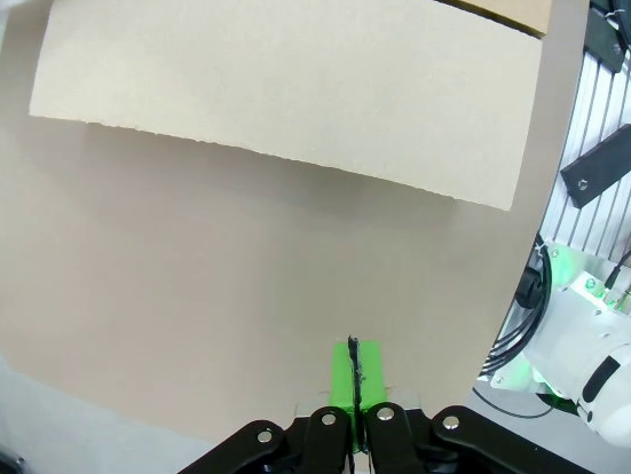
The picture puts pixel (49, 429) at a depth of 1515 millimetres.
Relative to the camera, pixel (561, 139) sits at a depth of 344 millimetres.
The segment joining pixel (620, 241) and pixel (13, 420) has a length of 2405 millimetres.
